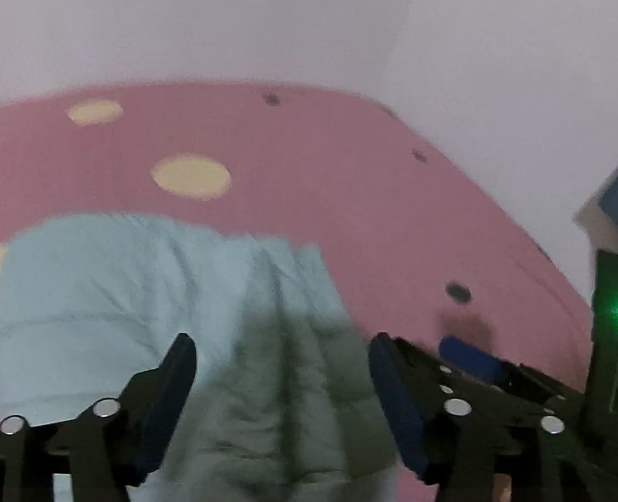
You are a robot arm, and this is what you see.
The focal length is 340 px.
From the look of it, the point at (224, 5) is 62.4 centimetres from the camera.
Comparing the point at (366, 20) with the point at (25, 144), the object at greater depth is the point at (366, 20).
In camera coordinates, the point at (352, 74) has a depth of 89.8 centimetres.
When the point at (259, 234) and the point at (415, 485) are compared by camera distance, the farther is the point at (259, 234).
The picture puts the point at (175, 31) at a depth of 61.8 centimetres.
